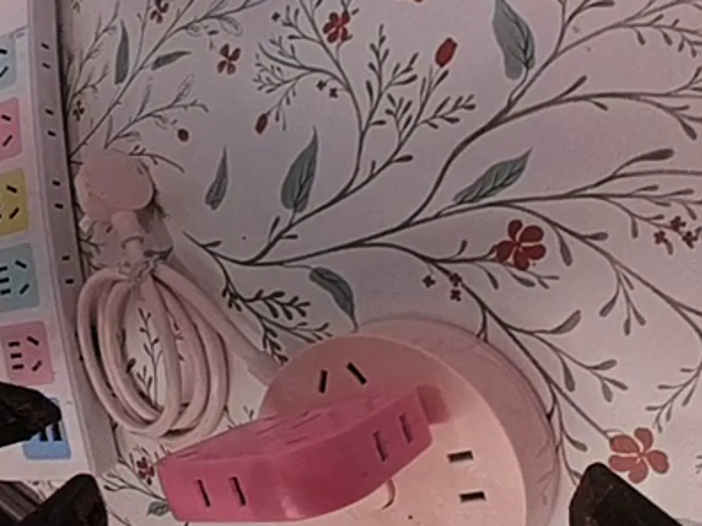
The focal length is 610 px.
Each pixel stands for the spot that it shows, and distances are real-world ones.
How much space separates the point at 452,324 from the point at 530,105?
73 mm

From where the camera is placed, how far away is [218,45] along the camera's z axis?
24.6 centimetres

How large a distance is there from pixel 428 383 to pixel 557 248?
5.4 centimetres

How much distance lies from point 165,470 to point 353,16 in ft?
0.531

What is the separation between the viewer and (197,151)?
258 millimetres

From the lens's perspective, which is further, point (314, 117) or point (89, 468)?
point (89, 468)

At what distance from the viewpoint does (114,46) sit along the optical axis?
0.962 feet

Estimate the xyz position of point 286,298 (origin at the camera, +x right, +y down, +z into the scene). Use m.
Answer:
(-0.025, 0.014, 0.233)

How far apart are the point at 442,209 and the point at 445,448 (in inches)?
2.95

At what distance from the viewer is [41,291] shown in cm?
29.0

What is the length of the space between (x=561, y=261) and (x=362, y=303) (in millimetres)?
73

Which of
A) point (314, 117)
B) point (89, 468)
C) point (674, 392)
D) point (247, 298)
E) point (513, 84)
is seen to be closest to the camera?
point (674, 392)

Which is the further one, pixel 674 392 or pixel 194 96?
pixel 194 96

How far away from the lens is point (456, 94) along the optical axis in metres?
0.186

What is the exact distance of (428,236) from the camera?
196mm

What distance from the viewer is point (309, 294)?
0.744 ft

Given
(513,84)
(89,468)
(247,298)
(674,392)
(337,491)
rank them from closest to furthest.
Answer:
(337,491) → (674,392) → (513,84) → (247,298) → (89,468)

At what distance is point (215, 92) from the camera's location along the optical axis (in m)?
0.249

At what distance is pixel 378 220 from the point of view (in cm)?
20.7

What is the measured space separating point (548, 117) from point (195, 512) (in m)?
0.146

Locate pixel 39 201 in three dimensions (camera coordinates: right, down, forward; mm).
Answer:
(-165, -30, 290)

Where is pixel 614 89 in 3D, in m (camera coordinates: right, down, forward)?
(0.076, -0.048, 0.157)

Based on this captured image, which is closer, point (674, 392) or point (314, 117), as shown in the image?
point (674, 392)
